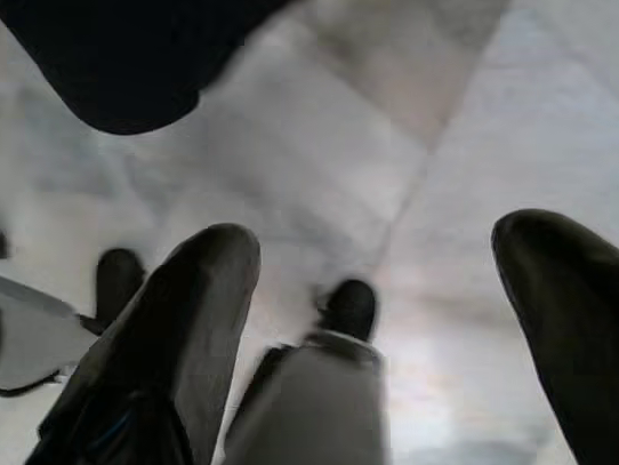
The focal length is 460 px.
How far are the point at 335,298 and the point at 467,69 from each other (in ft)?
1.08

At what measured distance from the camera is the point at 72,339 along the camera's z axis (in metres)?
0.45

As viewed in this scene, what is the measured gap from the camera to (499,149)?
0.57 meters

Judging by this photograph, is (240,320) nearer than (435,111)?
Yes

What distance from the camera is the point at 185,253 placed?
0.274ft

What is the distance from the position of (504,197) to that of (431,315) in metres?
0.18

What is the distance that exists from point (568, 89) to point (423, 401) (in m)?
0.43

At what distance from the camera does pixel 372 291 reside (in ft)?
1.93

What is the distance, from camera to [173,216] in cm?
59.4

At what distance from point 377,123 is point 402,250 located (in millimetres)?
162

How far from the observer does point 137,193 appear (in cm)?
59.4

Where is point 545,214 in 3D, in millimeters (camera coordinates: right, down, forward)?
(48, -4, 93)

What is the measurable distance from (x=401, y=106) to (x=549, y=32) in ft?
0.67

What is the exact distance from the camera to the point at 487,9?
0.57 m

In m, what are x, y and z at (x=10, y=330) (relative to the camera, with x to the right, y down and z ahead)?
(-0.237, 0.078, 0.370)

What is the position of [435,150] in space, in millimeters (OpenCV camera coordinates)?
(158, -103, 578)

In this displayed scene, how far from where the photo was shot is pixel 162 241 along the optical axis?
1.956 ft

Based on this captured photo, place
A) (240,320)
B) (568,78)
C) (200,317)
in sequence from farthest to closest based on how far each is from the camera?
(568,78) → (240,320) → (200,317)

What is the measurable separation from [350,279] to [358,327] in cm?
6.1

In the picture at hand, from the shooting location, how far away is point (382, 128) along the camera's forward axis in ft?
1.90

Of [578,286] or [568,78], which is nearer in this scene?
[578,286]

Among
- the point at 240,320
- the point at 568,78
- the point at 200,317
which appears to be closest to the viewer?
the point at 200,317

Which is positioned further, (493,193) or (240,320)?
(493,193)
